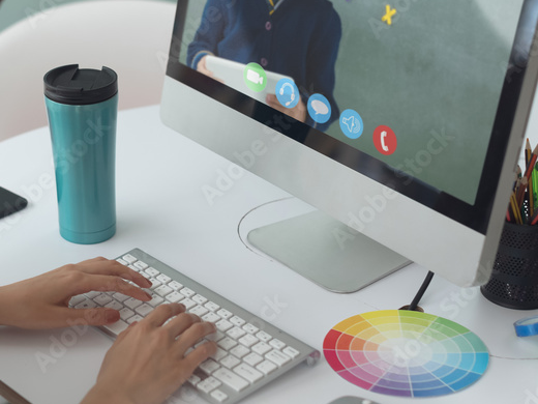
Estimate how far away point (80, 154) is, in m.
1.23
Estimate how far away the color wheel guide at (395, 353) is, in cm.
102.0
